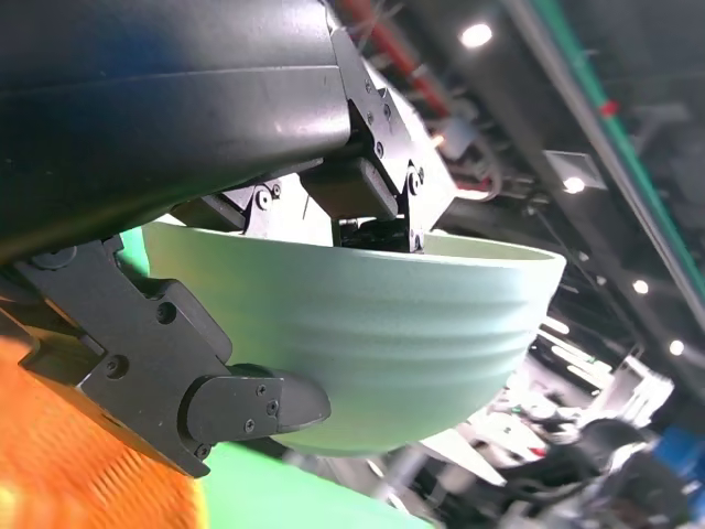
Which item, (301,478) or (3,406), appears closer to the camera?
(3,406)

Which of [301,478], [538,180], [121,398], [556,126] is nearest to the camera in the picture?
[121,398]

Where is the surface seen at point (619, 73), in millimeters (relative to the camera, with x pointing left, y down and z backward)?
(-2182, -1615, -3570)

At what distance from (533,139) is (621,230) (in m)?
1.488

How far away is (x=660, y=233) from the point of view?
170.45 inches

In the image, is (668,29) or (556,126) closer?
(668,29)

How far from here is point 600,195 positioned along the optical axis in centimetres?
463.1

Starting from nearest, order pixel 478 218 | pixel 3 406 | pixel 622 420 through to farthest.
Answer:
pixel 3 406 < pixel 622 420 < pixel 478 218

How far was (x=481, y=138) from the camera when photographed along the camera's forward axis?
202.70 inches

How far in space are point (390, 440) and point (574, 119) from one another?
183.53 inches

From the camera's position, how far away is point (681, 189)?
4.068 m

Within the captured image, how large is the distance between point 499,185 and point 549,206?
694 millimetres

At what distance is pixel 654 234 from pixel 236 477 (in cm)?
501.7

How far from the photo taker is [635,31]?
3.214m

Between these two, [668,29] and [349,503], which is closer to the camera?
[349,503]

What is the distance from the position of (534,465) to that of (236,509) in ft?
5.647

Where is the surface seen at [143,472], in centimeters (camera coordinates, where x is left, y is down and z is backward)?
(17.8, 17.0, -35.0)

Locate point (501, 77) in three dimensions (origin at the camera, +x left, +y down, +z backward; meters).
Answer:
(-1.410, -1.869, -4.256)

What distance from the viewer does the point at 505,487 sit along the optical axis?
5.951ft

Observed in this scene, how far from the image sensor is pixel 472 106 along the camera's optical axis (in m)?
4.829

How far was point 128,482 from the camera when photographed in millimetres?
347

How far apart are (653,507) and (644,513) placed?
0.074 m

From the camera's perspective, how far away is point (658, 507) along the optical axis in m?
3.081
